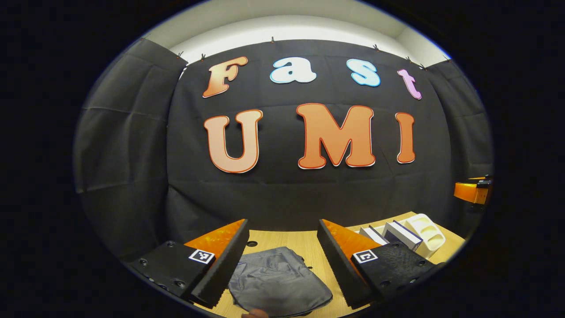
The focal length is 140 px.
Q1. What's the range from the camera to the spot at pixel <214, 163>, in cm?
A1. 63.7cm.

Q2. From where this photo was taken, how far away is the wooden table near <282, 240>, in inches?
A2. Estimated at 23.9in.

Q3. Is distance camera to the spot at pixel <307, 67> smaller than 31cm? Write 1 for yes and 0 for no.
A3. 0

